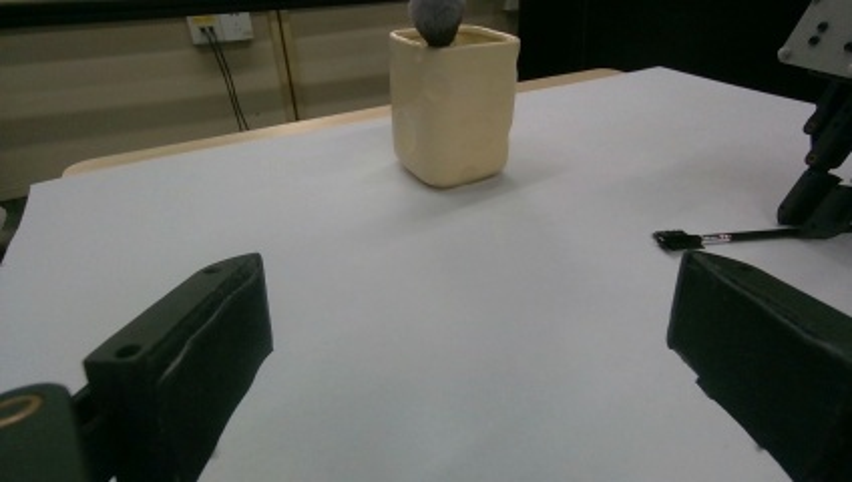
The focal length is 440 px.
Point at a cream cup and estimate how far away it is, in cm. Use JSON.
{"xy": [455, 107], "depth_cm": 31.2}
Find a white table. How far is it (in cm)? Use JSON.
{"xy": [350, 250], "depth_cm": 28.9}
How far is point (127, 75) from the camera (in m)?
1.200
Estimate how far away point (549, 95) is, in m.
0.563
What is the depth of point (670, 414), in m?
0.188
